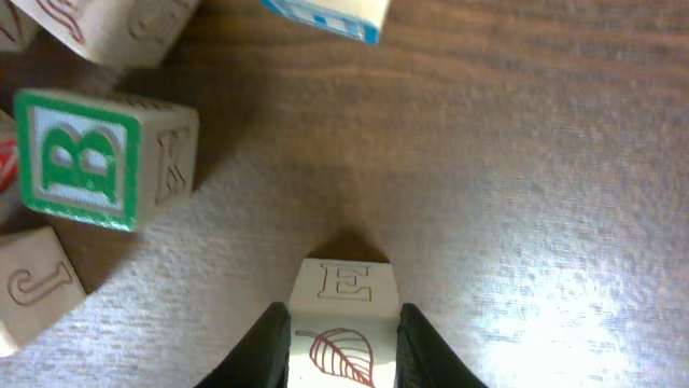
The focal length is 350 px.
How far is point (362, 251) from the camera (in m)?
0.12
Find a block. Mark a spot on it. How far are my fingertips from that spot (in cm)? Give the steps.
Where the fingertips would meet: pixel (340, 321), depth ≈ 9.5 cm
Block: pixel (41, 291), depth ≈ 11.3 cm
Forward = object depth - fingertip depth = 11.3 - 9.5 = 1.8 cm
Right of the fingertips ≈ -9.8 cm
Down from the fingertips ≈ -0.3 cm
Total distance = √(forward² + right² + down²) = √(1.8² + (-9.8)² + (-0.3)²) = 10.0 cm
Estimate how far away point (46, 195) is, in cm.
8.6
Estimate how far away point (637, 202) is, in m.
0.11
